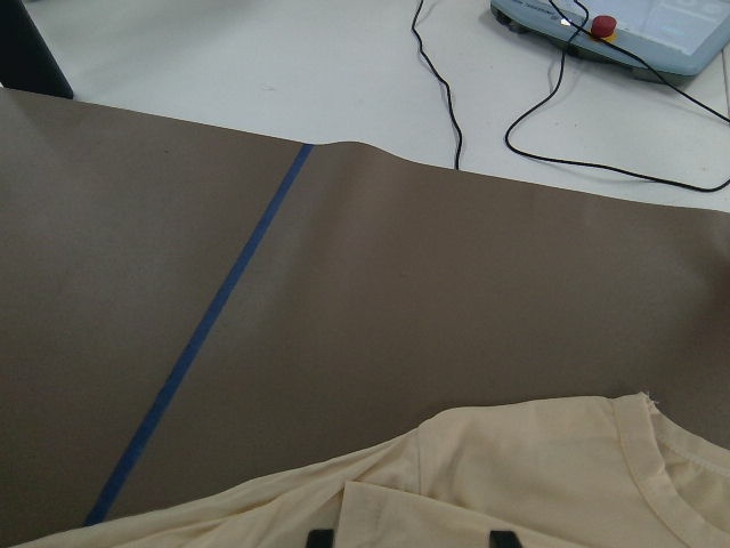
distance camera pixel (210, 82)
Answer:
0.711m
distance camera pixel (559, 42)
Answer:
0.705m
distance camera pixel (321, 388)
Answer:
0.334m
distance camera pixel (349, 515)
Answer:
0.285m
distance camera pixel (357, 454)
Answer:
0.305m
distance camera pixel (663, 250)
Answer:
0.383m
